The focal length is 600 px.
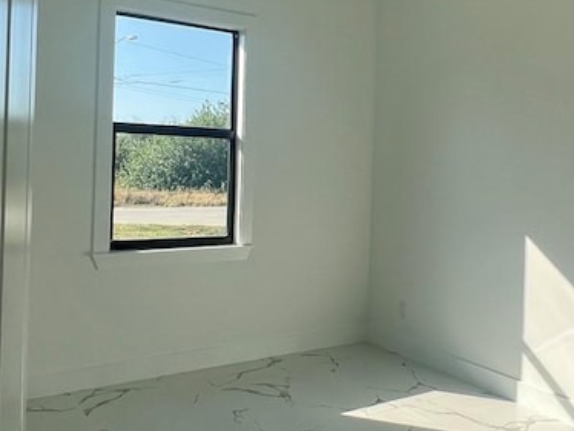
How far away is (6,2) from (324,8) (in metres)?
3.87

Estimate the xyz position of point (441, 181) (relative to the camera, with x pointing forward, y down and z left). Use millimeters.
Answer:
(3825, -220, -1013)

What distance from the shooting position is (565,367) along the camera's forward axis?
3.09m

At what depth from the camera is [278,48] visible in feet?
13.0

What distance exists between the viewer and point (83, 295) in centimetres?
358

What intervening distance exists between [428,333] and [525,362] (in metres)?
0.77

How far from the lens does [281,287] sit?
4.16 metres

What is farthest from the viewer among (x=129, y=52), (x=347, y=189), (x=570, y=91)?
(x=347, y=189)

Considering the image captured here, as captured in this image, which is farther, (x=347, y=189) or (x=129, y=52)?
(x=347, y=189)

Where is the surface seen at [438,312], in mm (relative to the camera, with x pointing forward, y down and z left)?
(3890, 632, -994)

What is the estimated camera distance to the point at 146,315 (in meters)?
3.76

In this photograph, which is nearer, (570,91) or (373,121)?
(570,91)

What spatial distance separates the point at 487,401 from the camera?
133 inches

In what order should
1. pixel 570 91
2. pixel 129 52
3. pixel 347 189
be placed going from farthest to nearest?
pixel 347 189, pixel 129 52, pixel 570 91

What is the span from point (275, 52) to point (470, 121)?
138 centimetres

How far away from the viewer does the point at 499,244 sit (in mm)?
3440

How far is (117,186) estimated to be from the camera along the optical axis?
3.70 m

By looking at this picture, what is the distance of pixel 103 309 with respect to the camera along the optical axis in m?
3.64

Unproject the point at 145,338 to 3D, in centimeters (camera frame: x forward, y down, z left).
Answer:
(376, 72, 83)

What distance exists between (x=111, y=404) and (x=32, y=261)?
88cm

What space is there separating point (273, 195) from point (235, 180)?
0.28 m

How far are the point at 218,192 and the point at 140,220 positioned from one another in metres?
0.52
